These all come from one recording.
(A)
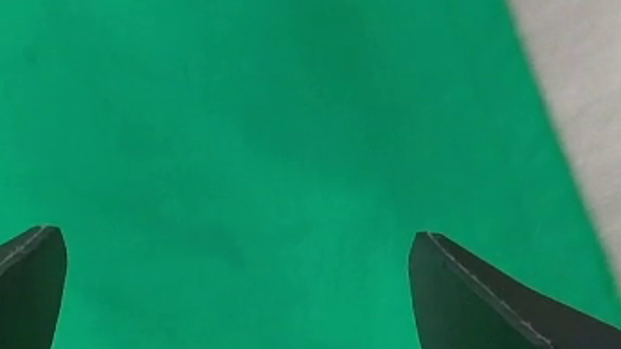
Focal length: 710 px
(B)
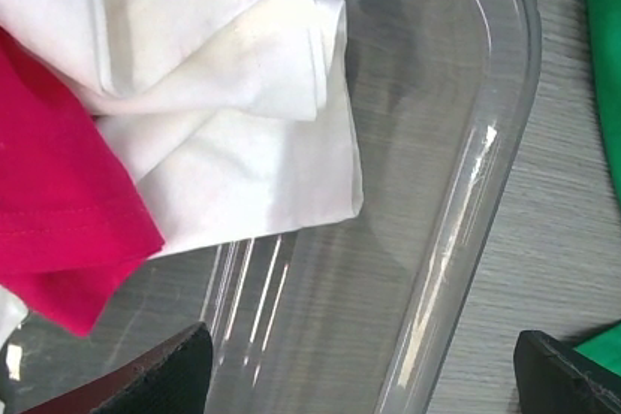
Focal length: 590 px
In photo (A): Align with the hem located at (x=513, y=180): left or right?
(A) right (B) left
A

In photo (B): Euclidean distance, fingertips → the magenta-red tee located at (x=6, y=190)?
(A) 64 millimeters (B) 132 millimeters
B

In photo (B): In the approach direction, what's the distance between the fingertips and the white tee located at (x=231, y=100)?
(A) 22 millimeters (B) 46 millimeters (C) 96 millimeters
C

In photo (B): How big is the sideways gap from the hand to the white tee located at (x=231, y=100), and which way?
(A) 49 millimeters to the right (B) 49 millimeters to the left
B

